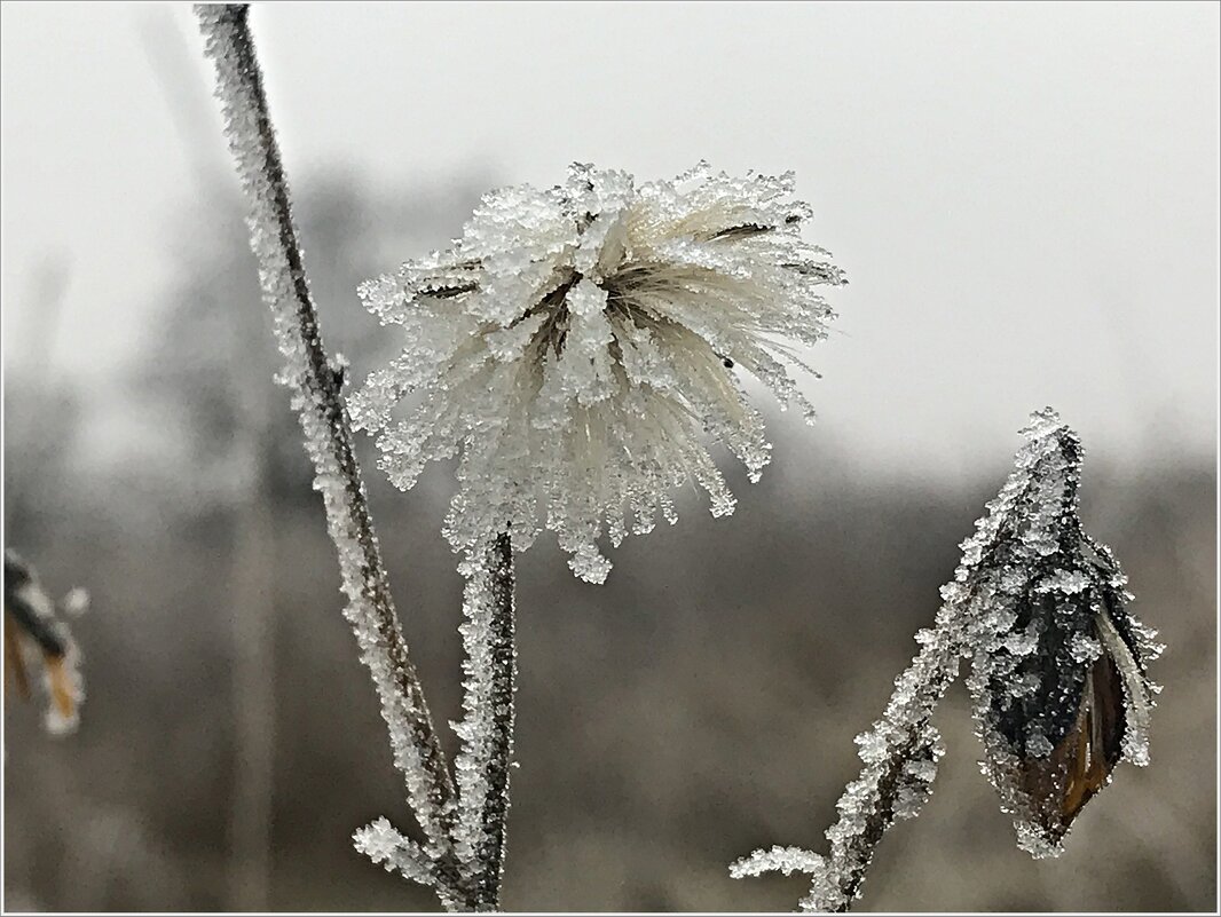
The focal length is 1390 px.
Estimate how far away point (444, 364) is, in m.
0.07
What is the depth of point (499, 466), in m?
0.07
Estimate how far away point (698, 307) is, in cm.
6.8
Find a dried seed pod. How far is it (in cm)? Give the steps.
Position in the image: (1055, 658)
Endpoints: (1052, 420), (1058, 848)
Size in pixels = sqrt((1058 - 1052)^2 + (848 - 420)^2) = 428 px
Physical size: about 2.1 cm
Distance = focal length * physical size / size in pixels = 1390 * 2.1 / 428 = 6.8 cm
